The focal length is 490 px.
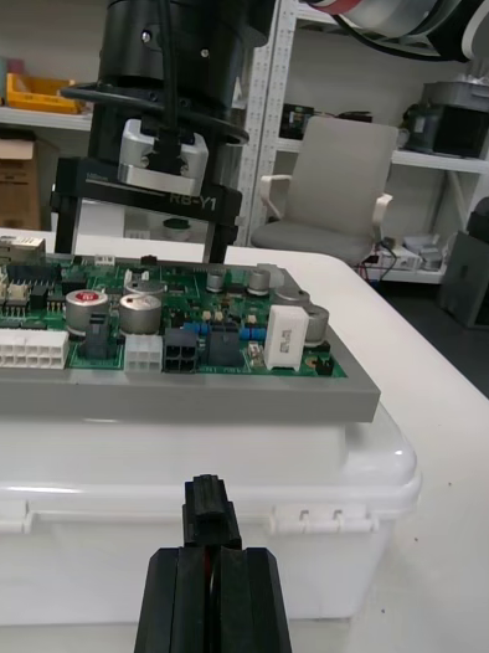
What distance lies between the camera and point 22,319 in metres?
0.22

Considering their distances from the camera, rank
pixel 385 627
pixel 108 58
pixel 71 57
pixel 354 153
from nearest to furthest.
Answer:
pixel 385 627
pixel 108 58
pixel 354 153
pixel 71 57

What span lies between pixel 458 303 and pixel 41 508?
2.76 metres

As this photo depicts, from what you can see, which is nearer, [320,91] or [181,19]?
[181,19]

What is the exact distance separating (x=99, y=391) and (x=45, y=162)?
2624mm

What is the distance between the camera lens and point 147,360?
0.599 feet

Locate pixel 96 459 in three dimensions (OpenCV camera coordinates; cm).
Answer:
(-5.9, 5.3, 19.0)

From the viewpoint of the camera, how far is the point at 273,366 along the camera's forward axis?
19.9cm

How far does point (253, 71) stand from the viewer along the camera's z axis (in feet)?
7.42

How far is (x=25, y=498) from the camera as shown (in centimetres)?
18.8

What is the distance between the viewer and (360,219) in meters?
2.08

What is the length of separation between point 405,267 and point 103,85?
272.6 cm

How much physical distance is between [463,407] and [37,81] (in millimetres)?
2536

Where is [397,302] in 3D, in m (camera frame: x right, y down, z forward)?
(0.878, -0.137, 2.836)

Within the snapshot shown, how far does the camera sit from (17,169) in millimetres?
2273

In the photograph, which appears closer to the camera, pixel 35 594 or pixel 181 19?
pixel 35 594

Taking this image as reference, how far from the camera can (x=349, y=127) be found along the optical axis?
2155mm
